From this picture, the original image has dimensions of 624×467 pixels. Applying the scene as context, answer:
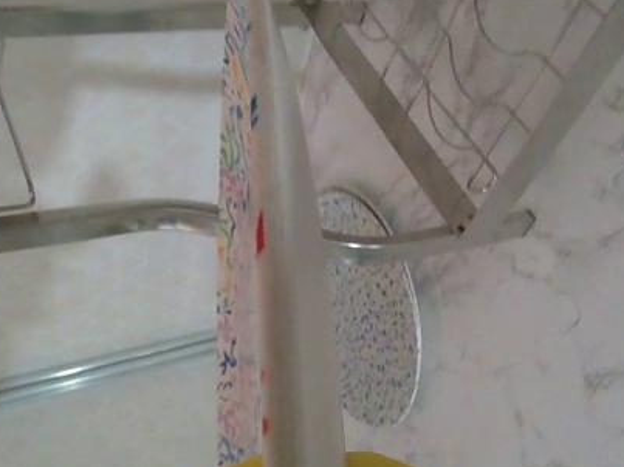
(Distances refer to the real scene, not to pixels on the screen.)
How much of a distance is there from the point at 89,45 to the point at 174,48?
0.079 m

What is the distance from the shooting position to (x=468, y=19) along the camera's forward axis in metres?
0.439

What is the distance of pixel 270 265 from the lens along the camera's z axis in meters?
0.074

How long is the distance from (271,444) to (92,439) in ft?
3.119

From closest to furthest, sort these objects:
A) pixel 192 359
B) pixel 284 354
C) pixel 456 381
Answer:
pixel 284 354
pixel 456 381
pixel 192 359

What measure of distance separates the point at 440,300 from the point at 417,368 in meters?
0.069

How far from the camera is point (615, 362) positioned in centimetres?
37.2

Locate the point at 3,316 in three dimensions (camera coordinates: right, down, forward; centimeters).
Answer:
(-40.1, 10.8, 79.4)

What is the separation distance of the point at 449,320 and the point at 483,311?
4.7cm

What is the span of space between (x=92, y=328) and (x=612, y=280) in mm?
745

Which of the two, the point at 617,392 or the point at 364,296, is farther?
the point at 364,296

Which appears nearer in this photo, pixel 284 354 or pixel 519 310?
pixel 284 354

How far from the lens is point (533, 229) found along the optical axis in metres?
0.417

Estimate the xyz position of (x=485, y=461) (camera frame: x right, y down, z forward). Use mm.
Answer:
(147, 193, 506)

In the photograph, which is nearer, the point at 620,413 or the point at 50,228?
the point at 50,228

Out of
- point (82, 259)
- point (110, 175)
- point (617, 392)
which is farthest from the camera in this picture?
point (82, 259)

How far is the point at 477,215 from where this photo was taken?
365 mm

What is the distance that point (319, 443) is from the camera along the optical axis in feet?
0.225

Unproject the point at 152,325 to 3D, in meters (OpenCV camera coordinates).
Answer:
(-0.251, 0.146, 0.961)

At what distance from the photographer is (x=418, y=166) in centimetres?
42.0

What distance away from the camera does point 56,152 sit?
0.626 m

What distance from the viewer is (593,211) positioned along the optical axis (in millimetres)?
369

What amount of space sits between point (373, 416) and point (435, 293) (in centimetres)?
18.2
